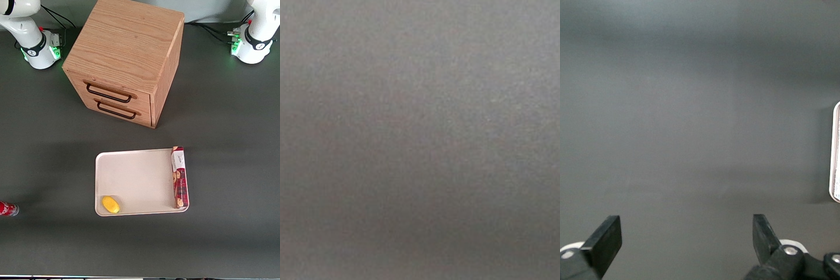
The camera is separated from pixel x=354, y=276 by 293 mm.
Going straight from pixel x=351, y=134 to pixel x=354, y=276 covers 77 mm.
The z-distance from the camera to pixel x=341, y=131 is 303 mm.
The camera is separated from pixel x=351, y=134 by 304 mm.
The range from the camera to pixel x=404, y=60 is 314 mm.
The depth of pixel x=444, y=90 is 315 mm.
